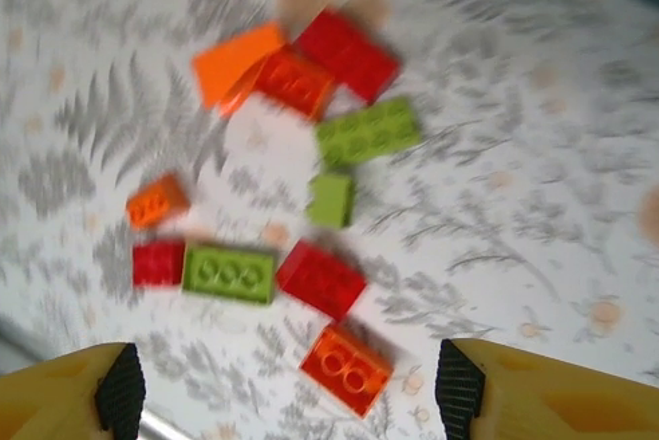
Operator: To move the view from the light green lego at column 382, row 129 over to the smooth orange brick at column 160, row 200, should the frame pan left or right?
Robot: Left
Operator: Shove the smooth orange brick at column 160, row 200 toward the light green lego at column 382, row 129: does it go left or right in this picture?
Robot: Right
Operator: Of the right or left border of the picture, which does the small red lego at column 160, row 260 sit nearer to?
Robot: Left
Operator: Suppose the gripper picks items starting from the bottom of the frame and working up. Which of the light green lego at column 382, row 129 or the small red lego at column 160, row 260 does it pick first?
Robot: The small red lego
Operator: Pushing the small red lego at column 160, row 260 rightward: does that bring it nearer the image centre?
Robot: Yes
